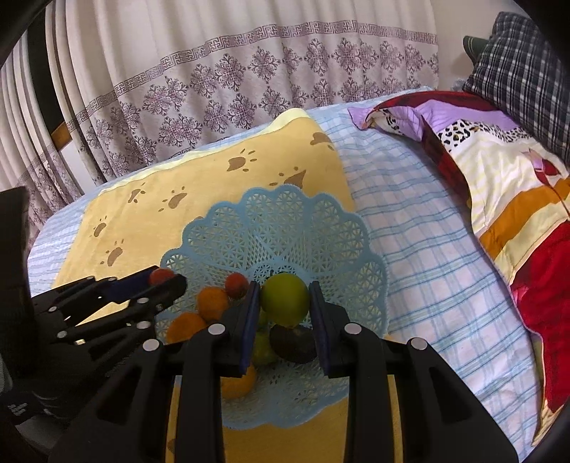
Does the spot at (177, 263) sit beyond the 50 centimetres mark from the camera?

no

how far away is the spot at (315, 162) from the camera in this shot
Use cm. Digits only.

32.0

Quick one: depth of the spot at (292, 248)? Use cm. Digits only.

22.5

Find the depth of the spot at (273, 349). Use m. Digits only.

0.153

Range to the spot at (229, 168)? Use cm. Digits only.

38.7

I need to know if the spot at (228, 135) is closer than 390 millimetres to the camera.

no

